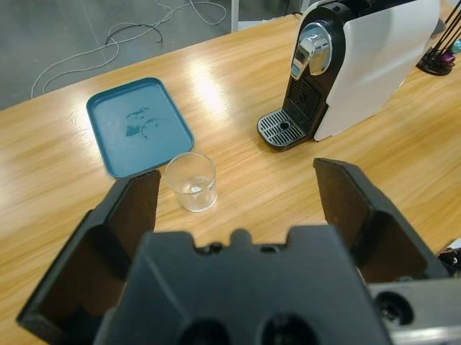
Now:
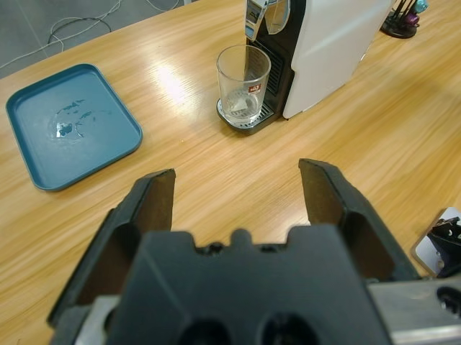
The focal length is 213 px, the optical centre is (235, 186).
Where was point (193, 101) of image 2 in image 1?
[237, 118]
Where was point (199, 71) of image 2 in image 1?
[244, 92]
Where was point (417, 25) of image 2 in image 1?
[452, 64]
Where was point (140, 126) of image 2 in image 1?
[192, 135]
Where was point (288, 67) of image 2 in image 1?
[323, 101]
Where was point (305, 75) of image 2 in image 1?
[338, 107]
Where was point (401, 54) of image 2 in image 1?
[434, 91]
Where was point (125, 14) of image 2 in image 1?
[176, 24]
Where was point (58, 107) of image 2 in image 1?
[128, 111]
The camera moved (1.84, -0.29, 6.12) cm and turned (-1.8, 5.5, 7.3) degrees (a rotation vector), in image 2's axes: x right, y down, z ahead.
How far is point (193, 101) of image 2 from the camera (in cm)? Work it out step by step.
Match in image 1: (237, 118)
Lens distortion: small
Corrected for the turn = (237, 118) rotated by (1.8, -5.5, -7.3) degrees = (207, 112)
Disparity in x = 207 - 193 = 14 px
Pixels from centre = 207 - 235 = -28 px
Depth = (focal length * move right - pixels from centre * move ahead) / disparity = (213 * 1.84 - (-28) * 6.12) / 14 = (391.92 - (-171.36)) / 14 = 563.28 / 14 = 40.2 cm
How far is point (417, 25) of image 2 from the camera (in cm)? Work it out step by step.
Match in image 1: (452, 64)
Lens distortion: too large to triangulate
Depth: about 49.0 cm
